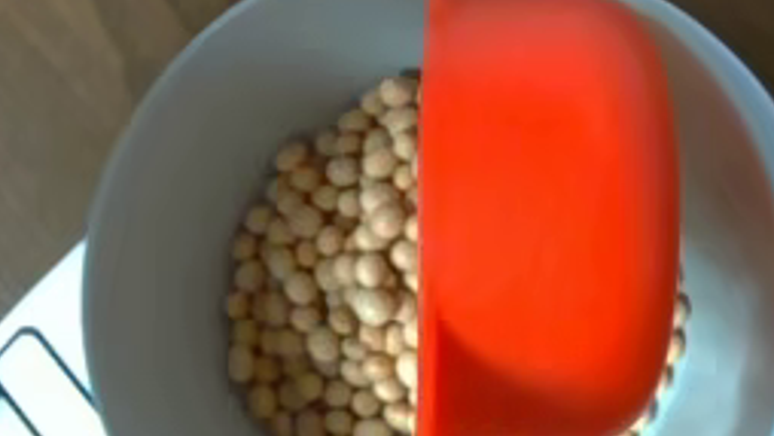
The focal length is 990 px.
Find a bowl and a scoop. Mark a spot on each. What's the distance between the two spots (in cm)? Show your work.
Bowl: pixel (272, 71), depth ≈ 18.8 cm
Scoop: pixel (550, 172), depth ≈ 10.6 cm
Difference in the image plane ≈ 5.0 cm
Depth difference = 18.8 - 10.6 = 8.2 cm
Distance = sqrt(difference in the image plane^2 + depth difference^2) = sqrt(5.0^2 + 8.2^2) = 9.6 cm
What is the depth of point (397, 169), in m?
0.20
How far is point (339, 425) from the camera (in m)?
0.20
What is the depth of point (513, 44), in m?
0.11
